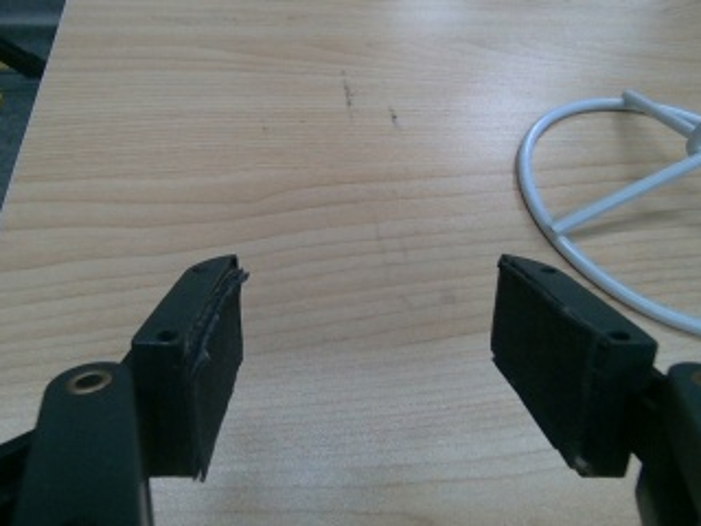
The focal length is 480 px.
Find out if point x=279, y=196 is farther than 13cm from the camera Yes
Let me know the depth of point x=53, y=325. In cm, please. About 15.3cm
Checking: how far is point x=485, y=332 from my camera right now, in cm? About 17.2cm
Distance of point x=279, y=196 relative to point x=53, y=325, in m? About 0.096m
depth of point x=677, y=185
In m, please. About 0.229m
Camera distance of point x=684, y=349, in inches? About 7.0in
